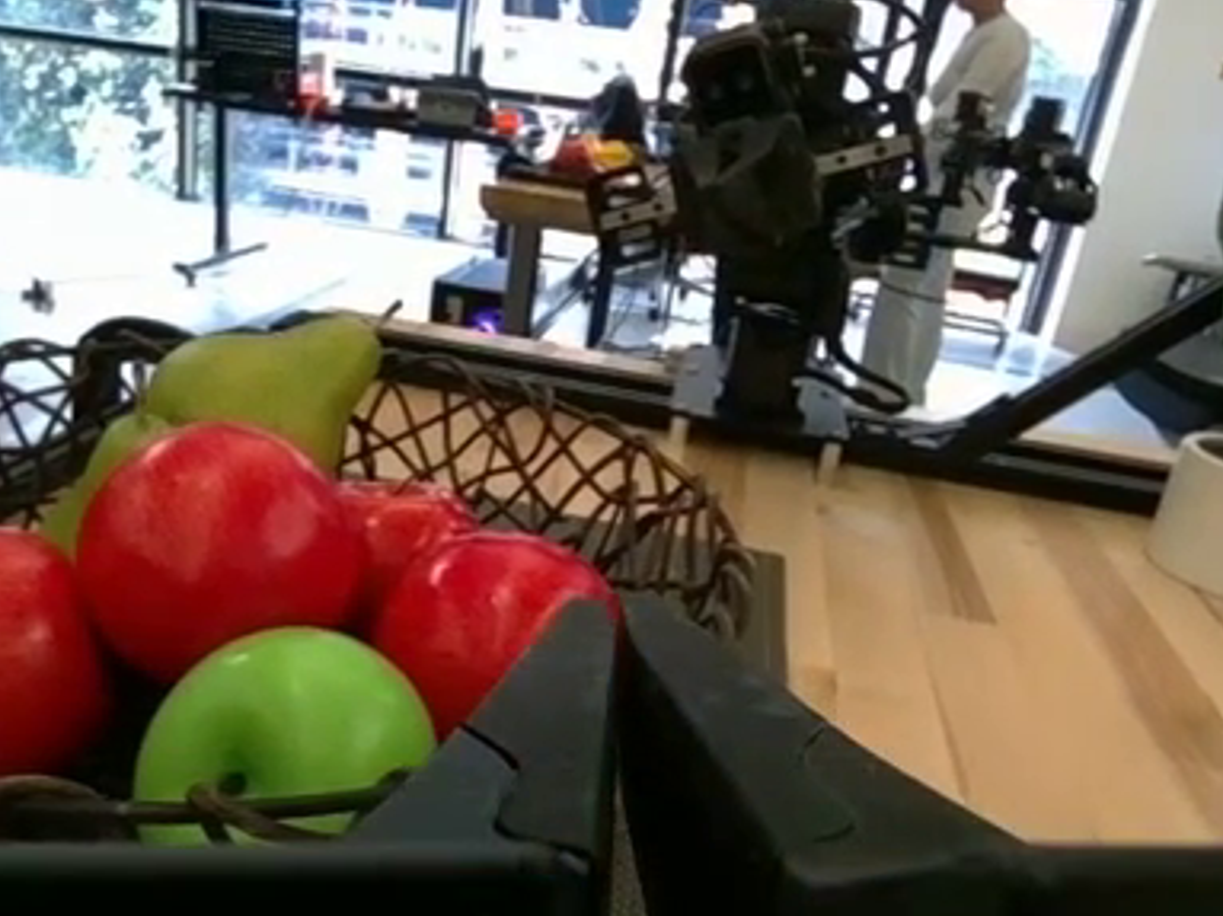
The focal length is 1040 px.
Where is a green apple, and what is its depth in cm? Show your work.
Location: (295, 719)
Edge pixels: (155, 717), (426, 708)
Span in pixels = sqrt((426 - 155)^2 + (717 - 708)^2) = 271 px
True span ≈ 7.1 cm
Depth = focal length * true span / span in pixels = 1040 * 7.1 / 271 = 27.2 cm
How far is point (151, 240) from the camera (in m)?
4.129
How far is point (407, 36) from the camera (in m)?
4.040
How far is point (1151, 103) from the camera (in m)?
3.577
